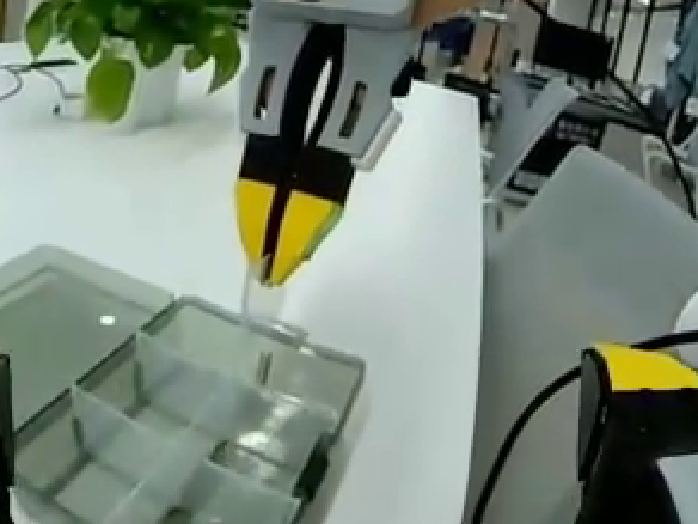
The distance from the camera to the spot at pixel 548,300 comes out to 382 millimetres.
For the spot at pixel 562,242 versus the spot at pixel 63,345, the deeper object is the spot at pixel 562,242.
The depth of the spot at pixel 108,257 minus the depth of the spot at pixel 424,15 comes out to 154 millimetres.
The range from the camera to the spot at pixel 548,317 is 364 millimetres.
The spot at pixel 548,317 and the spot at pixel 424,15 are 246 millimetres apart.
